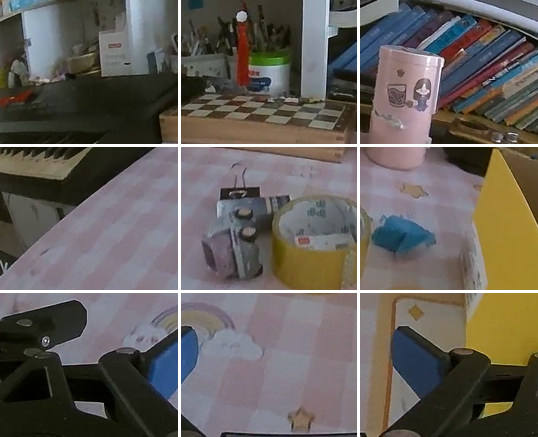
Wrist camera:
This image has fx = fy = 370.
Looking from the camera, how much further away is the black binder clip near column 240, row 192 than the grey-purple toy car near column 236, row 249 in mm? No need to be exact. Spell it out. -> ninety-three millimetres
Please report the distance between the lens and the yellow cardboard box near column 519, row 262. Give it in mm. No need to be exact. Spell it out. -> one hundred seventy-eight millimetres
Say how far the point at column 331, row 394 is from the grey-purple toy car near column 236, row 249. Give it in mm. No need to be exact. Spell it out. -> one hundred thirty-one millimetres
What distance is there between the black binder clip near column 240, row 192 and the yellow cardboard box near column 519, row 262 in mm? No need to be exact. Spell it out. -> two hundred seventy-three millimetres
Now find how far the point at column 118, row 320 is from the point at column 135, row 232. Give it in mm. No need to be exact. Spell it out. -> one hundred twenty-one millimetres
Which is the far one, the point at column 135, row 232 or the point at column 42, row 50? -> the point at column 42, row 50
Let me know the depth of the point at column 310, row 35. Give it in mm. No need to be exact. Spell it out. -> five hundred fifty-three millimetres
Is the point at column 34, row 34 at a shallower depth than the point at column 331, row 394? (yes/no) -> no
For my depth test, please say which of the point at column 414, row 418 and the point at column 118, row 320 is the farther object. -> the point at column 118, row 320
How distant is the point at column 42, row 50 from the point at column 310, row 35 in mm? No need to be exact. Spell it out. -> eight hundred seven millimetres
